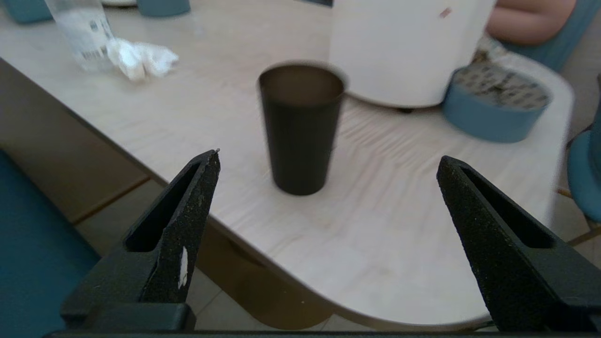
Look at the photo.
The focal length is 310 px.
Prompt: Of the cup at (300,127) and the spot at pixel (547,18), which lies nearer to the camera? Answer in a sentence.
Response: Of the cup at (300,127) and the spot at pixel (547,18), the one in front from the camera's view is the cup at (300,127).

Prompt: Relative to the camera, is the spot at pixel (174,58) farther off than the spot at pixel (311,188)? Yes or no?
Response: Yes

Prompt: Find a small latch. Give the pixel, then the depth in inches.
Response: No small latch in view, so I can't say.

